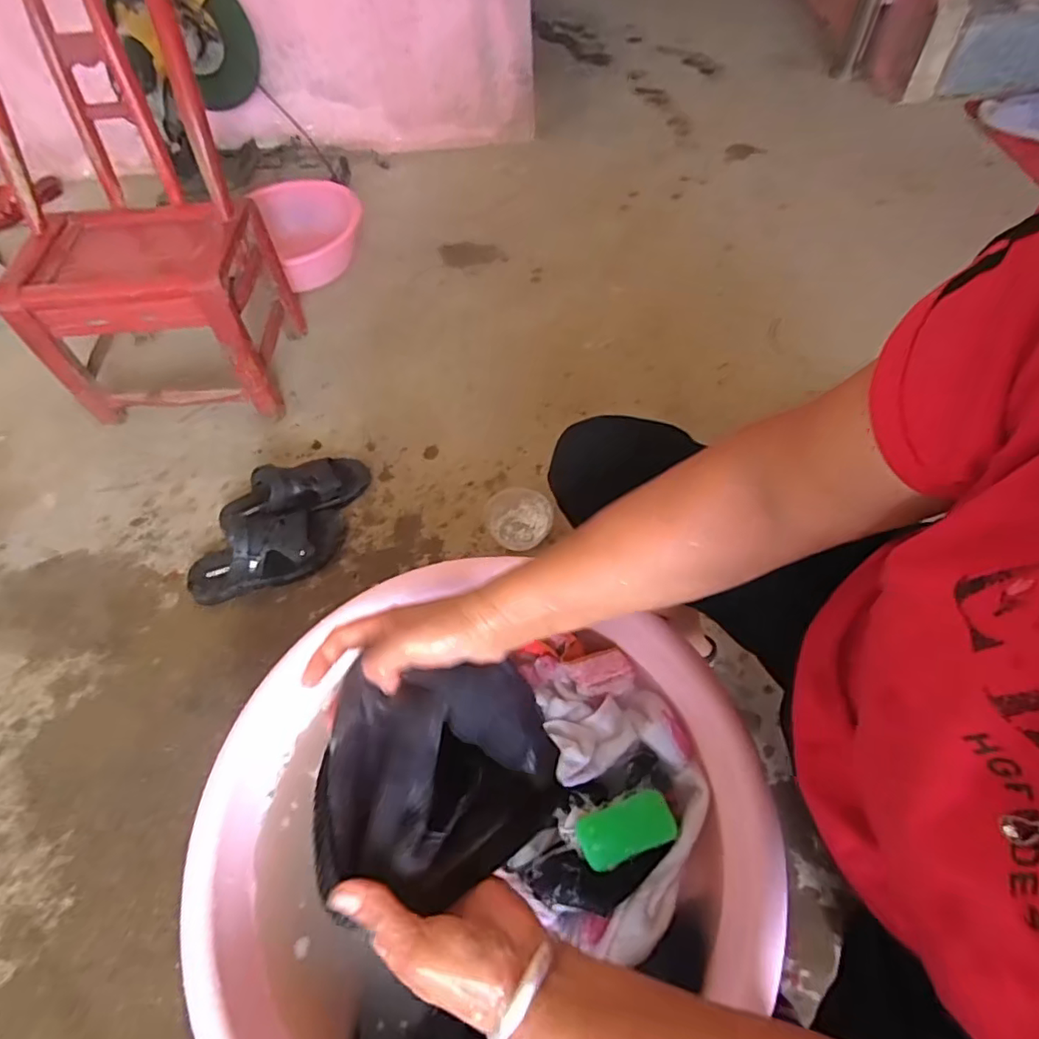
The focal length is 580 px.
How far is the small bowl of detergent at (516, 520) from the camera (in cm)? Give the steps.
Opposite edges: (485, 518), (555, 518)
Real size across the line of sight ≈ 11.9 cm
Size in the image = 555 - 485 = 70 px
Depth = focal length × real size / size in the image = 580 × 11.9 / 70 = 98.6 cm
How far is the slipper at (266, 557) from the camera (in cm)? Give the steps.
Opposite edges: (188, 571), (347, 526)
Real size across the line of sight ≈ 27.2 cm
Size in the image = √((347 - 188)² + (571 - 526)²) = 165 px
Depth = focal length × real size / size in the image = 580 × 27.2 / 165 = 95.6 cm
